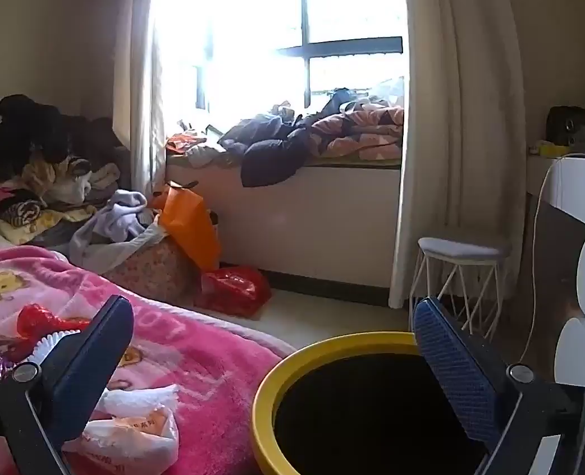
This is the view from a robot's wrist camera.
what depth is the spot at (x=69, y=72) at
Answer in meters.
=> 2.14 m
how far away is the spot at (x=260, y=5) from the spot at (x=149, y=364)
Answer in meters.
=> 2.68 m
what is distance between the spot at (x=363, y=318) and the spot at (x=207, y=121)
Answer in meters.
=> 1.65 m
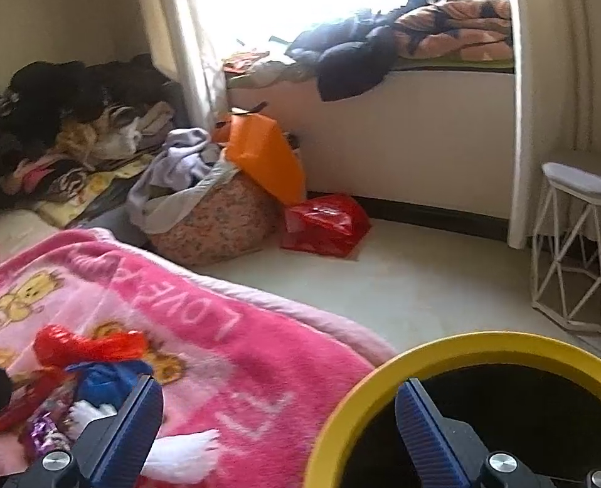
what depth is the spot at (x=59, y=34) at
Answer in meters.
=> 1.95 m
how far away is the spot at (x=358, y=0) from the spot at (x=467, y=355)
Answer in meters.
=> 1.85 m
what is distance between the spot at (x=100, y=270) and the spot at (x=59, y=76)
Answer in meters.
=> 1.45 m
